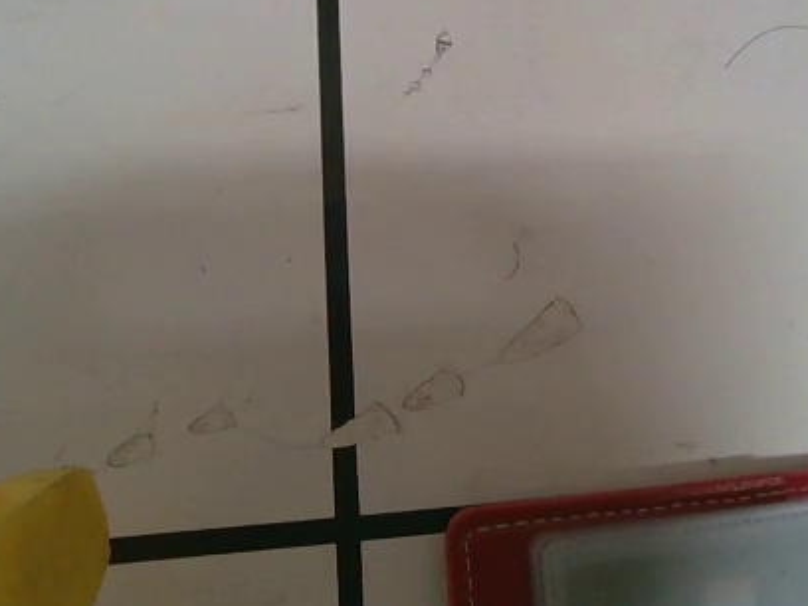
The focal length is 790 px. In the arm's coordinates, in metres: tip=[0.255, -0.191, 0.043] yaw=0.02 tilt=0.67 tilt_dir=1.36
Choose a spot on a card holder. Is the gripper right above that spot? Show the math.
Card holder: at (502, 599)
Spot straight below the gripper: (448, 475)
Gap right in the image ≈ 0.010 m
Gap up in the image ≈ -0.020 m
Image right, in the arm's axes = (cos(yaw), sin(yaw)) = (cos(0.02), sin(0.02)) = (1.000, 0.020)
Image up, in the arm's axes = (-sin(yaw), cos(yaw)) = (-0.020, 1.000)
Move = gap right × image right + gap up × image up = 0.010 × (1.000, 0.020) + (-0.020) × (-0.020, 1.000) = (0.010, -0.020) m
Goal = tip + move = (0.255, -0.191) + (0.010, -0.020) = (0.265, -0.211) m
Length of the move = √(0.010² + (-0.020)²) = 0.022 m
Lined up (within 0.02 m)? 0.022 ≥ 0.02, so no
